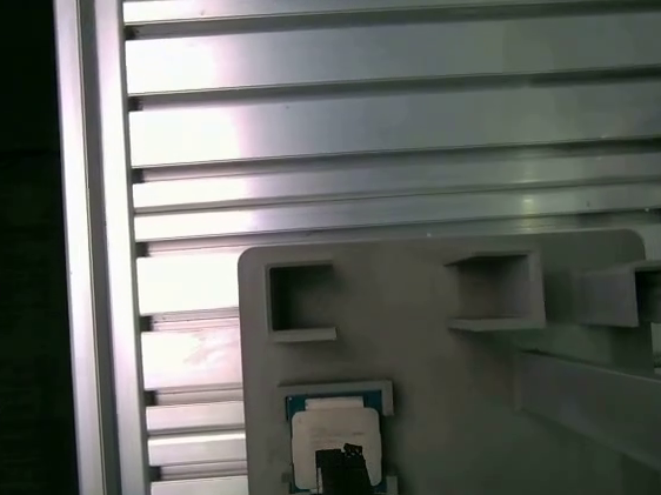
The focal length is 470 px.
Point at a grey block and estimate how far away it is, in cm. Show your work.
Pixel: (645, 291)
Edge pixels: (632, 263), (635, 326)
Span in pixels = sqrt((635 - 632)**2 + (326 - 263)**2) = 63 px
Actual span ~ 2.9 cm
Distance = focal length * actual span / span in pixels = 470 * 2.9 / 63 = 21.6 cm
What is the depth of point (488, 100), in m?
0.26
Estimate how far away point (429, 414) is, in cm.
24.3
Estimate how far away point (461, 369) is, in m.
0.24
